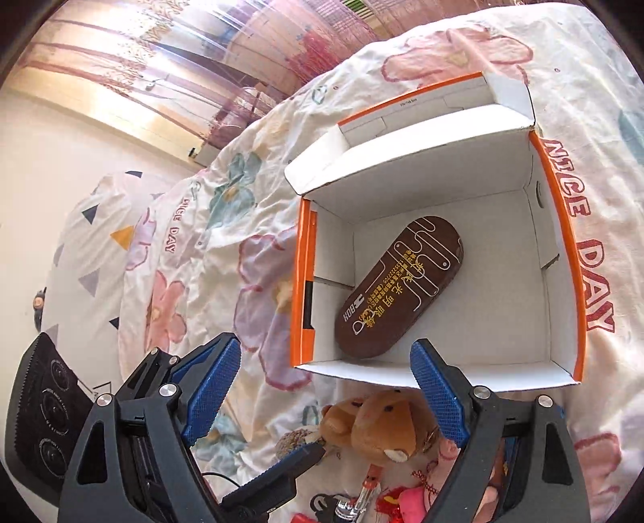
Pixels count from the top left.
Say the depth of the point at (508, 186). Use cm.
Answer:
17.5 cm
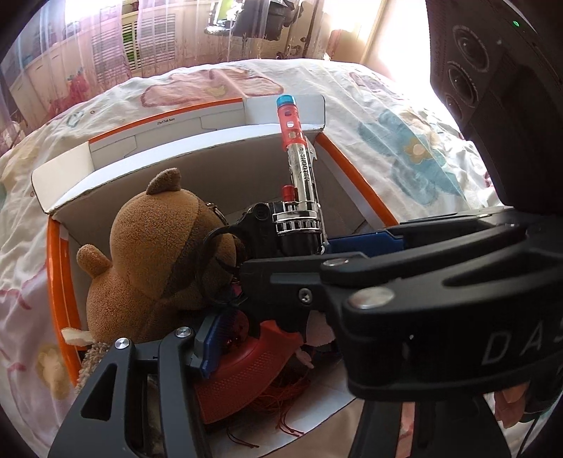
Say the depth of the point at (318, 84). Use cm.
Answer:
38.6 cm
